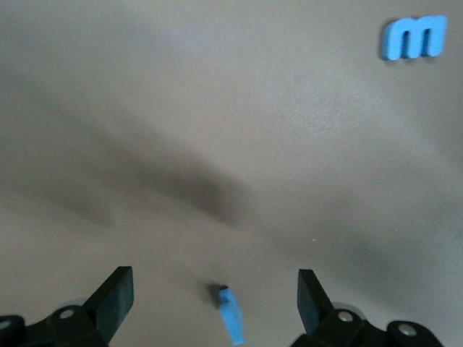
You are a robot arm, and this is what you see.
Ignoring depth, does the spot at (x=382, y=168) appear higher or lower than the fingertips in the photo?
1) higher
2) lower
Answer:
1
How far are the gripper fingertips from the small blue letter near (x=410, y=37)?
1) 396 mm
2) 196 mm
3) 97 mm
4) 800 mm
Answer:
2
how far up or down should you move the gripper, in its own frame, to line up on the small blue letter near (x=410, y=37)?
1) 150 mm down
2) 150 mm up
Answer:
2
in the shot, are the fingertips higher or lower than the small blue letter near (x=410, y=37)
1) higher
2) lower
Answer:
2
